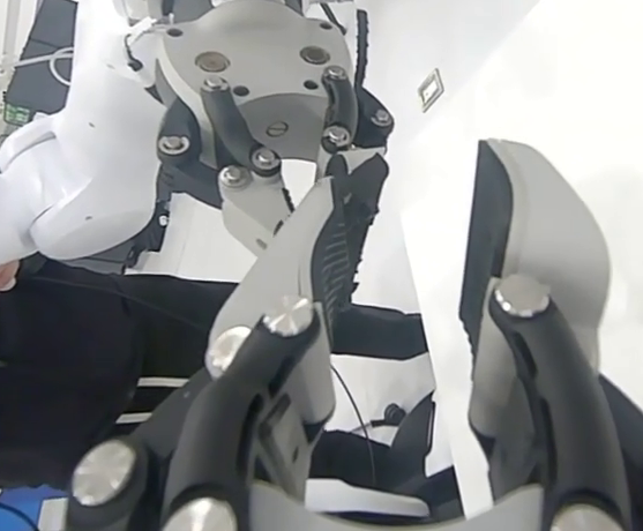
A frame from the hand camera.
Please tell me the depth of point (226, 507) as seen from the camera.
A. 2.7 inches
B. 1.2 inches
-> A
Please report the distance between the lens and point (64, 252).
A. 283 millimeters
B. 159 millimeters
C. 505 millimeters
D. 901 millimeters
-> C
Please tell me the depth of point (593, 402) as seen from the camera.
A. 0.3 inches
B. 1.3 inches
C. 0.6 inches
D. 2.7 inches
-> D
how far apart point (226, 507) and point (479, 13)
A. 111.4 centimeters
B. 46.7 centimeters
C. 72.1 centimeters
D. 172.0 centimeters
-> D
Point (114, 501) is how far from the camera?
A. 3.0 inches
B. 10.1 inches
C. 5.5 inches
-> A
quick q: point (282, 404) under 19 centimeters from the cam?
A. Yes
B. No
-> A
